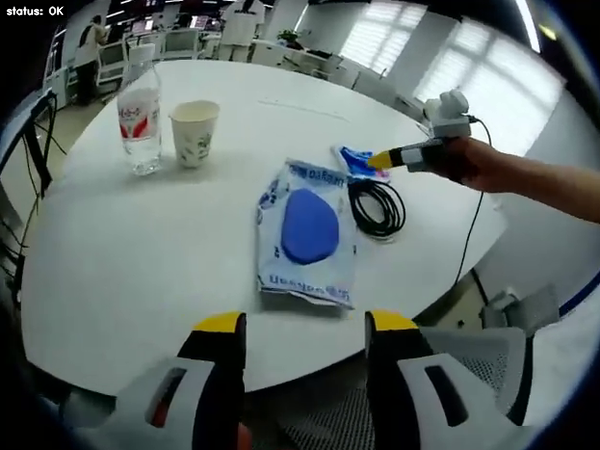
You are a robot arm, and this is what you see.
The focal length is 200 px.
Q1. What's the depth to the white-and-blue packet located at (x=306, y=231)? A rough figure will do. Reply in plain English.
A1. Estimated at 0.25 metres.

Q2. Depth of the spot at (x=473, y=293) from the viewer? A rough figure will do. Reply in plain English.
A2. That's 1.59 metres.

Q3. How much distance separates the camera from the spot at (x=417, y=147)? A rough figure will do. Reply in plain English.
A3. 0.25 metres, roughly.

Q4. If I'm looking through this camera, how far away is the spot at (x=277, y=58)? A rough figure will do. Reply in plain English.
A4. 2.38 metres.

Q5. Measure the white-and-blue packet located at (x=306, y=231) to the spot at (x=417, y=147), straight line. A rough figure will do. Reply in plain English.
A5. Close to 0.20 metres.

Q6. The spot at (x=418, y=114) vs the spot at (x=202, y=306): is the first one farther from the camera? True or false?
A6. True.

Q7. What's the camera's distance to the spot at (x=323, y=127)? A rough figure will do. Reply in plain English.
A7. That's 0.48 metres.

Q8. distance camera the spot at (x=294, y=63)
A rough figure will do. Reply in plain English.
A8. 2.75 metres.

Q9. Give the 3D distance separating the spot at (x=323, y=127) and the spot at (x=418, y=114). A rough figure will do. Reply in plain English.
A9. Just about 2.51 metres.

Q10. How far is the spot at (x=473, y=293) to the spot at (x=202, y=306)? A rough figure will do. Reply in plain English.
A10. It's about 2.60 metres.

